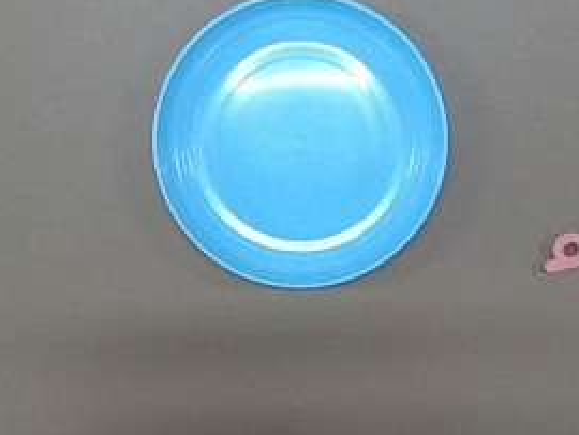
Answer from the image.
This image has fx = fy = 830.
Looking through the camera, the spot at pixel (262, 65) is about 57 centimetres away.
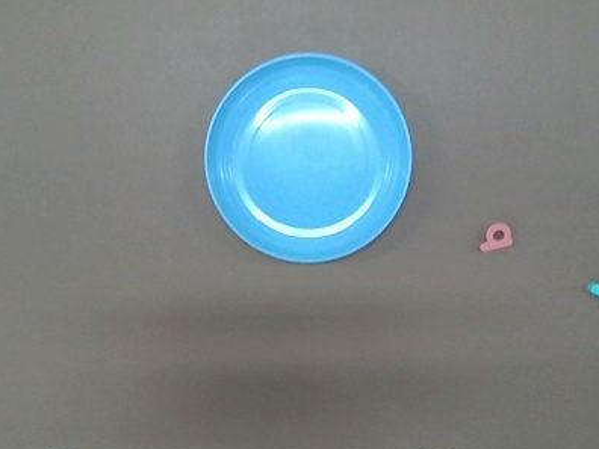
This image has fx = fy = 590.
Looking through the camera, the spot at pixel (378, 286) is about 60 centimetres away.
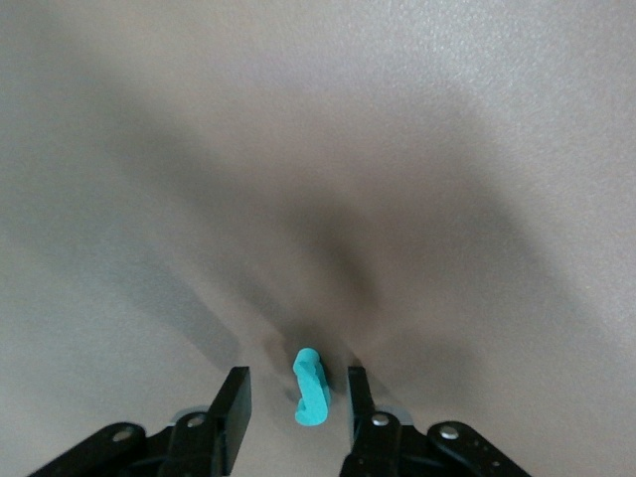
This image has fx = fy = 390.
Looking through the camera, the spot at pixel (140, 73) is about 13 centimetres away.
